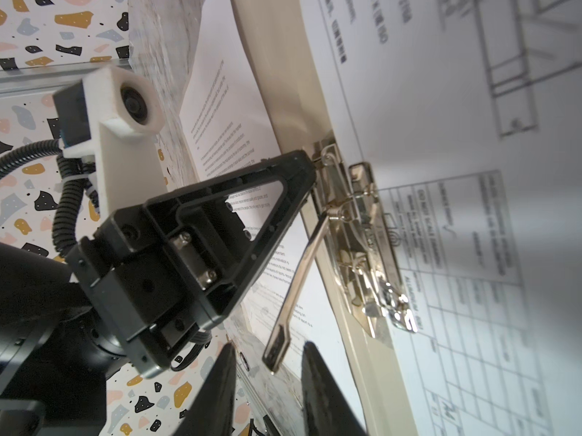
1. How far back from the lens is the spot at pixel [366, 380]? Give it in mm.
Approximately 152 mm.
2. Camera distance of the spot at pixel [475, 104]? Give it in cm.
Somewhere near 6.8 cm.
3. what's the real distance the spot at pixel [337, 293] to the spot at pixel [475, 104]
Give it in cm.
10.6 cm
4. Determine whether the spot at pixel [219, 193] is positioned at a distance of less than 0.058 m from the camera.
no
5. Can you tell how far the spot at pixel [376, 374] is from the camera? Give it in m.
I'd estimate 0.142 m.
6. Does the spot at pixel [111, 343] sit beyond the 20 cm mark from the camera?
no
